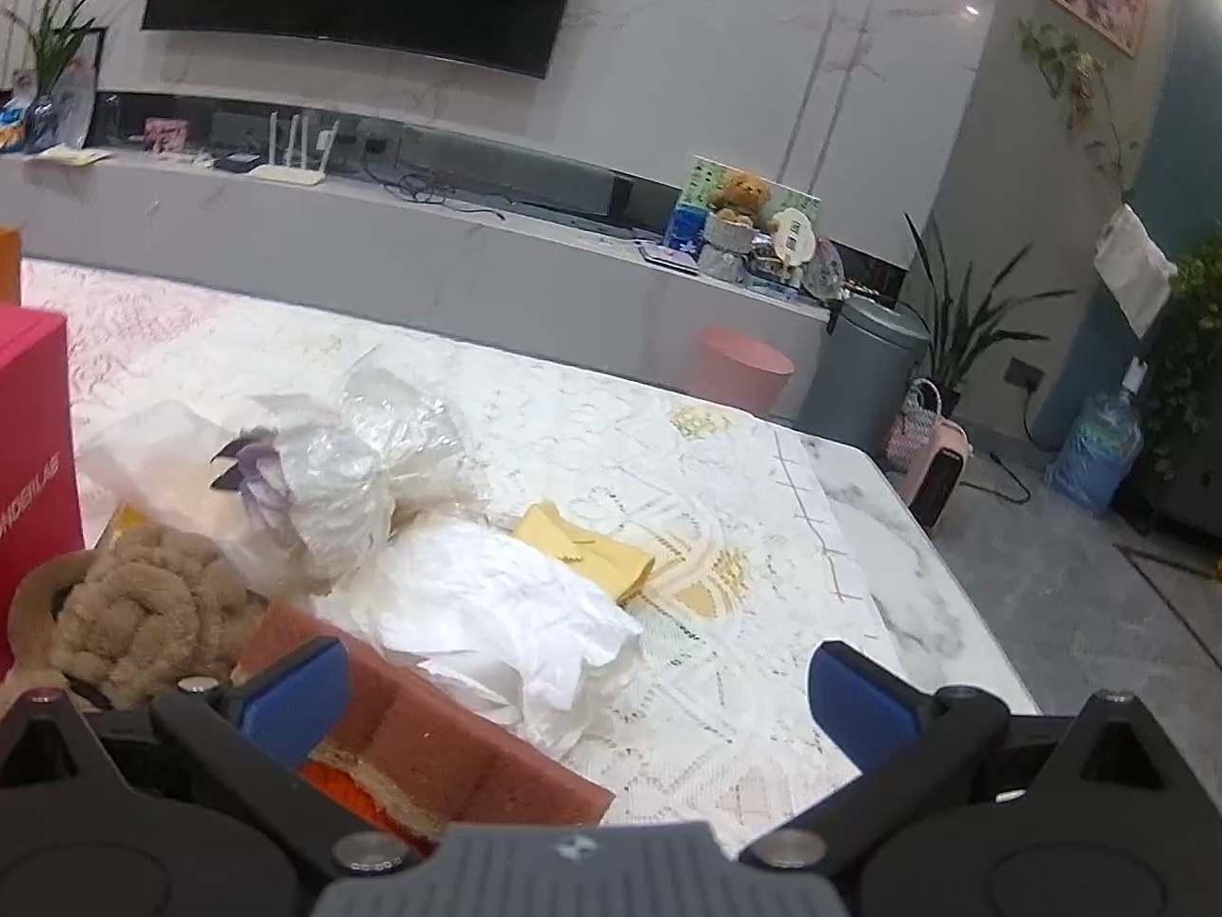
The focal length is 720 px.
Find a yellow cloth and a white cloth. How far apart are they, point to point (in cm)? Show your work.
Yellow cloth: at (617, 566), depth ≈ 36.1 cm
White cloth: at (1134, 269), depth ≈ 176.3 cm
Offset across the image ≈ 193.5 cm
Depth offset = 176.3 − 36.1 = 140.2 cm
Total distance = √(offset across the image² + depth offset²) = √(193.5² + 140.2²) = 239.0 cm
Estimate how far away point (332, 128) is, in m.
1.68
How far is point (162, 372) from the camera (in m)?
0.44
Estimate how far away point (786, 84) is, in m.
1.67
